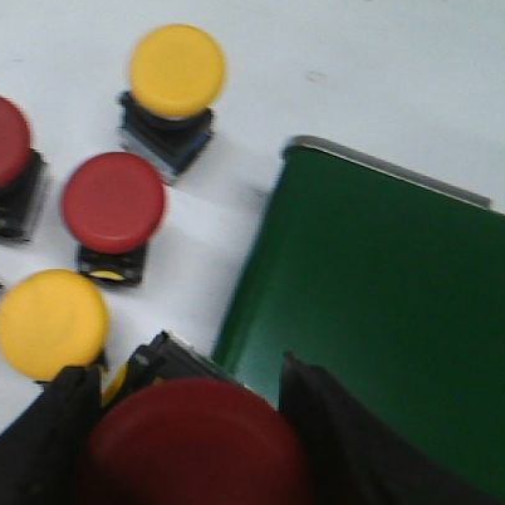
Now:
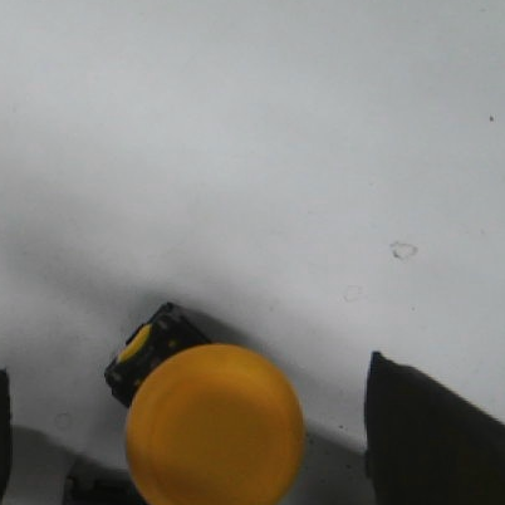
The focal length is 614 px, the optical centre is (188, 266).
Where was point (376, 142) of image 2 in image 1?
[282, 11]
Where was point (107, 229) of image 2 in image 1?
[111, 64]
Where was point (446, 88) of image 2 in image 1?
out of view
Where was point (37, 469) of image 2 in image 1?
hidden
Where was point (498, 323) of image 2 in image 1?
[382, 118]
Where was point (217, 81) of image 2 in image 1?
out of view
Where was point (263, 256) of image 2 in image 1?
hidden
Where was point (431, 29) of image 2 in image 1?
out of view
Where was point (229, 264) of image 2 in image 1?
hidden
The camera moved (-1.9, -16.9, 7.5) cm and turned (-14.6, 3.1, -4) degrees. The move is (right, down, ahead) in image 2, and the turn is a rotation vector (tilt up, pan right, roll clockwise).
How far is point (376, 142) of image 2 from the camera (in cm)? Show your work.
Same point in image 1: (282, 11)
Lens distortion: small
Corrected for the turn = (282, 11) rotated by (14.6, -3.1, 4) degrees = (286, -188)
Shift in y = -188 - 142 = -330 px
Pixels from centre = -188 - 266 = -454 px
Depth = (focal length × move down - pixels from centre × move ahead) / shift = (614 × (-16.9) - (-454) × 7.5) / (-330) = (-10376.6 - (-3405)) / (-330) = -6971.6 / (-330) = 21.1 cm
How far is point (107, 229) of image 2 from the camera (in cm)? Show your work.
Same point in image 1: (111, 64)
Lens distortion: small
Corrected for the turn = (111, 64) rotated by (14.6, -3.1, 4) degrees = (87, -140)
Shift in y = -140 - 229 = -369 px
Pixels from centre = -140 - 266 = -406 px
Depth = (focal length × move down - pixels from centre × move ahead) / shift = (614 × (-16.9) - (-406) × 7.5) / (-369) = (-10376.6 - (-3045)) / (-369) = -7331.6 / (-369) = 19.9 cm
